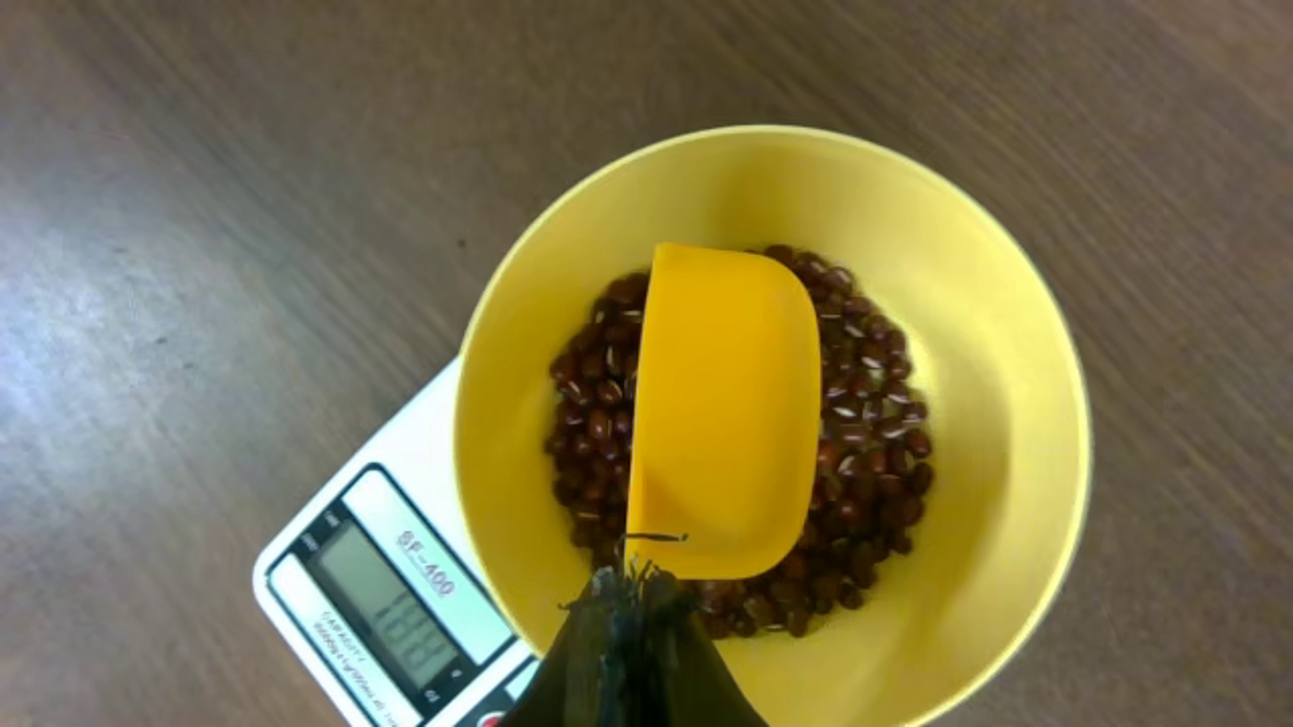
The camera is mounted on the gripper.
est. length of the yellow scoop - 6 cm
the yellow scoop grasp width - 3 cm
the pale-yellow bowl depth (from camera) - 14 cm
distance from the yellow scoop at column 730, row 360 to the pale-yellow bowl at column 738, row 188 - 5 cm
